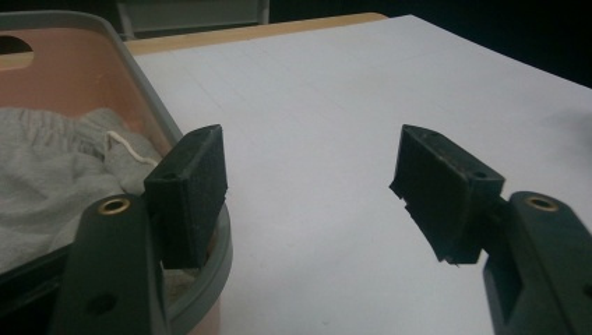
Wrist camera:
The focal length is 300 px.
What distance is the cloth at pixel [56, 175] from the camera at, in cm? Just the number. 16.8
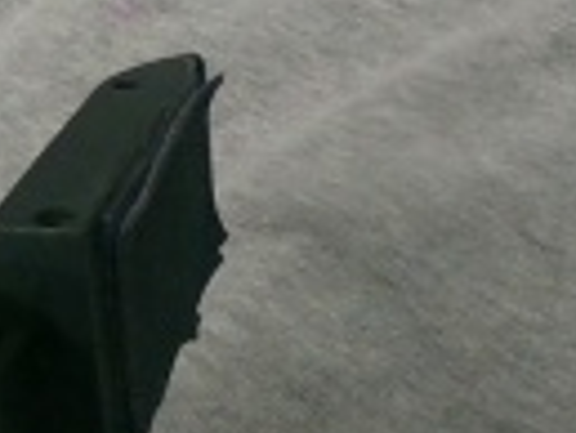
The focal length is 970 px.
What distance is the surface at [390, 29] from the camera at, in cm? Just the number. 18.5
